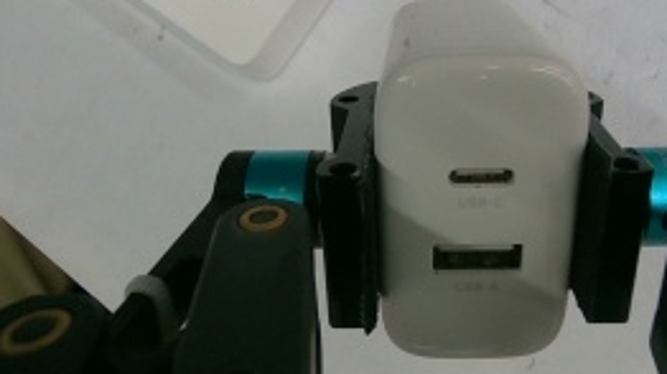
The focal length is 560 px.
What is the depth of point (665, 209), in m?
0.09
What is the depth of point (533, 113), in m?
0.08
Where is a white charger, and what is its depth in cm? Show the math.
Position in the image: (484, 105)
Edge pixels: (380, 176), (576, 176)
Size in pixels = 576 - 380 = 196 px
Physical size ≈ 3.1 cm
Depth = focal length * physical size / size in pixels = 560 * 3.1 / 196 = 8.9 cm
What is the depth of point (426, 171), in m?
0.09
